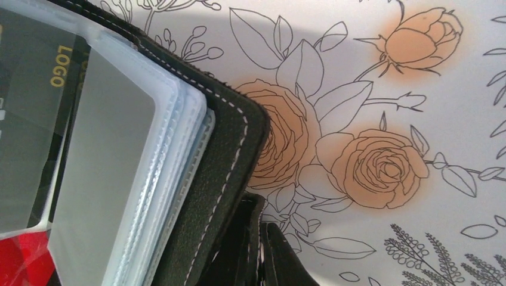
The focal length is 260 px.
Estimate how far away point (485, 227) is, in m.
0.08
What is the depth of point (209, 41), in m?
0.09
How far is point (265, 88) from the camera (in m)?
0.09
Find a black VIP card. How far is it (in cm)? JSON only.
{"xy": [45, 52], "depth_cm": 9.3}
